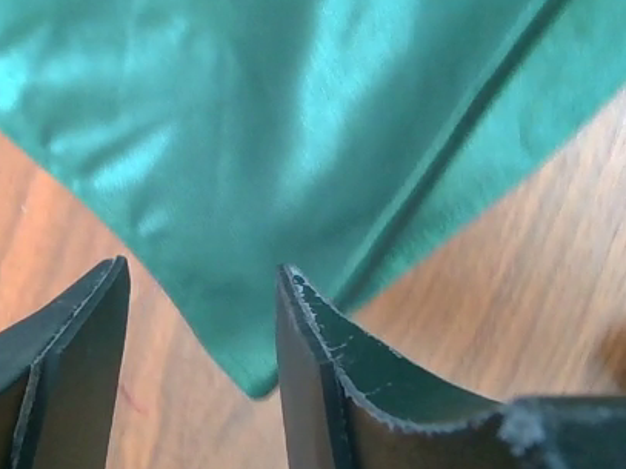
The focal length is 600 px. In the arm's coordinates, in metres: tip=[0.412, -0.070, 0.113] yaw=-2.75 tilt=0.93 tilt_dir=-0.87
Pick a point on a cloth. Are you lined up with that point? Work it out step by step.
Cloth: at (289, 34)
Spot straight below the gripper: (300, 247)
Offset right in the picture ≈ -0.003 m
Offset up in the picture ≈ 0.084 m
Picture right, in the arm's axes = (cos(yaw), sin(yaw)) = (cos(-2.75), sin(-2.75)) = (-0.924, -0.382)
Picture up, in the arm's axes = (-sin(yaw), cos(yaw)) = (0.382, -0.924)
Move = offset right * picture right + offset up * picture up = -0.003 * (-0.924, -0.382) + 0.084 * (0.382, -0.924) = (0.035, -0.076) m
Target = tip + move = (0.412, -0.070) + (0.035, -0.076) = (0.447, -0.146) m
Distance to move = sqrt(0.035^2 + (-0.076)^2) = 0.084 m
Lined up (within 0.02 m)? 0.084 >= 0.02, so no
